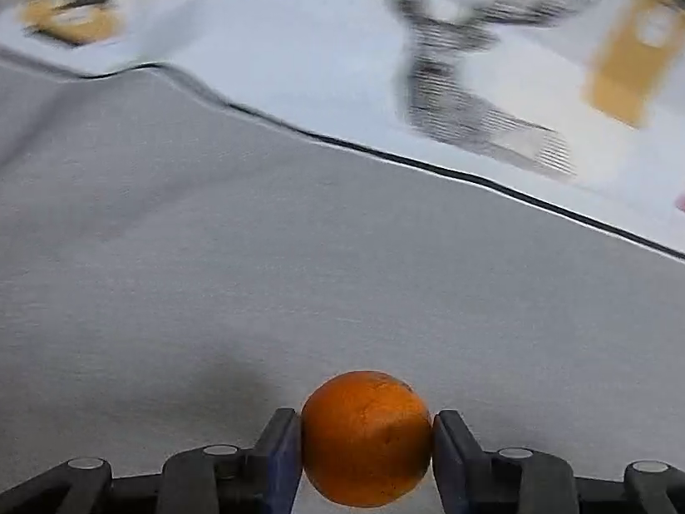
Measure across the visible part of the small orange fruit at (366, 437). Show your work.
Physical size ≈ 3.4 cm
Endpoints: (365, 371), (368, 506)
Size in pixels = √((368 - 365)² + (506 - 371)²) = 135 px
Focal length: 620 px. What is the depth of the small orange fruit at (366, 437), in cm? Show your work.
Distance from the camera = focal length × physical size / size in pixels = 620 × 3.4 / 135 = 15.6 cm
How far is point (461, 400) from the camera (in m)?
0.27
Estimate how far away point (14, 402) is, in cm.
19.0
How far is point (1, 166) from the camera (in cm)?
22.8
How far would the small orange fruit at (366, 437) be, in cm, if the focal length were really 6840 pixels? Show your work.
Distance from the camera = focal length × physical size / size in pixels = 6840 × 3.4 / 135 = 172.3 cm
